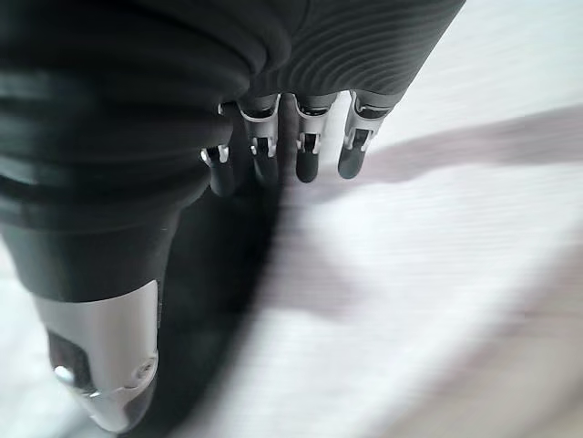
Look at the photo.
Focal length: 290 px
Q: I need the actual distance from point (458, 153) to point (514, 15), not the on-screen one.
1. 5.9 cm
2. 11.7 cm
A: 2
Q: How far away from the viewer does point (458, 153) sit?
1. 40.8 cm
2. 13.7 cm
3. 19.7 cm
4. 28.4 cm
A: 3
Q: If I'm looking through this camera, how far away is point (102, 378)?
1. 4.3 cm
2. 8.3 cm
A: 2
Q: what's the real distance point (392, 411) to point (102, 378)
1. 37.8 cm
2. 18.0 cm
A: 2
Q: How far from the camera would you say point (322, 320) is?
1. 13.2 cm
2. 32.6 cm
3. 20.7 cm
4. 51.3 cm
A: 3
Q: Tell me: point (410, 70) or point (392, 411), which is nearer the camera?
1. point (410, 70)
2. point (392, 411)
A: 1
